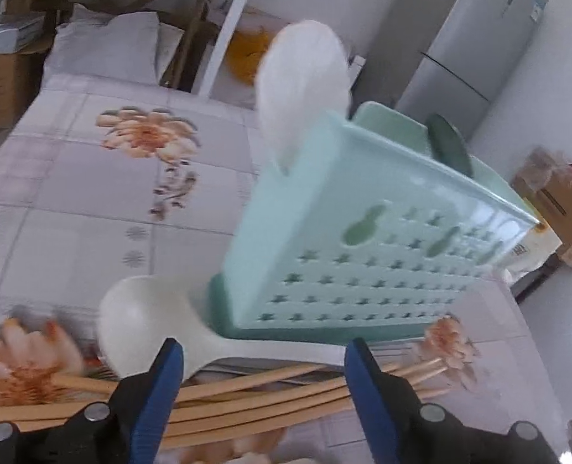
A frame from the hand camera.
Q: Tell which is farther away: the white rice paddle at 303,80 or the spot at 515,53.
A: the spot at 515,53
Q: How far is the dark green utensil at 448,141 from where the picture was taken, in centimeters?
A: about 16.3 centimeters
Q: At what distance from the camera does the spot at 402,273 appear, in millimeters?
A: about 178 millimeters
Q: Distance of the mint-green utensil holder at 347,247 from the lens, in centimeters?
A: about 14.7 centimeters
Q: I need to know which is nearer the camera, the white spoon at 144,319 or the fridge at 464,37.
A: the white spoon
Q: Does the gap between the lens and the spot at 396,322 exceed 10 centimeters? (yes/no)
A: yes
